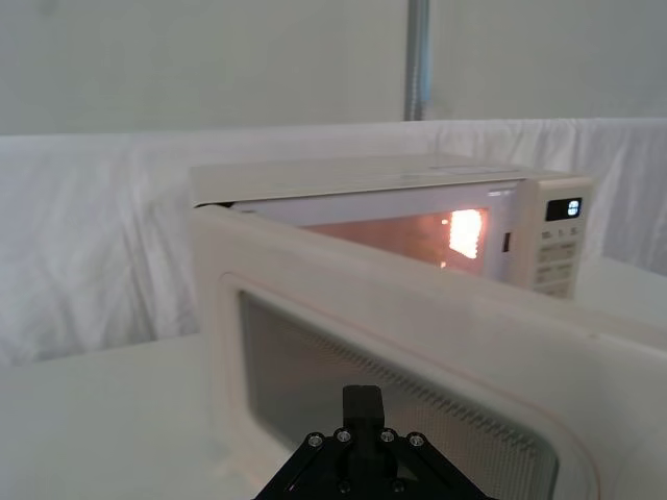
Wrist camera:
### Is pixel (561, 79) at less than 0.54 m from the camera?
no

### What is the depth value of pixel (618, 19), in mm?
1104 mm

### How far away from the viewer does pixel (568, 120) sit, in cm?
89.3 cm

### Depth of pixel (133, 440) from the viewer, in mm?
443 mm

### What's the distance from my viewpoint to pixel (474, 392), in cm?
18.5 cm

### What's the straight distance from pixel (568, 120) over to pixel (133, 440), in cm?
98.4 cm

